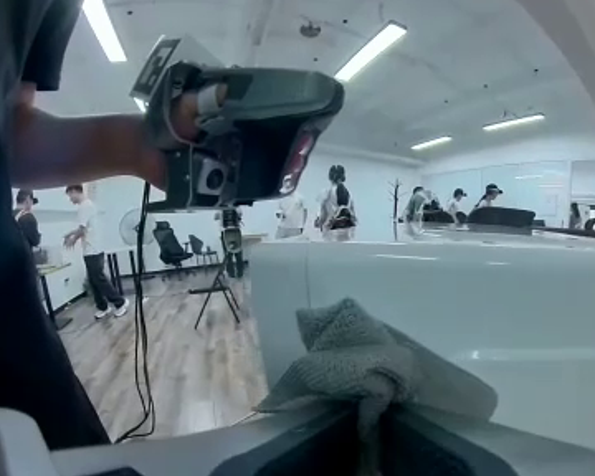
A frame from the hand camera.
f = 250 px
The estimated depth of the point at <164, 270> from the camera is 5.19 metres.
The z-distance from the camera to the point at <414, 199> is 3.42 metres.
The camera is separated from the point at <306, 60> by 3.78 metres.
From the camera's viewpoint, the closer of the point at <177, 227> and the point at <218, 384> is the point at <218, 384>.
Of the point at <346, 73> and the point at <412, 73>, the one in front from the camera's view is the point at <346, 73>.
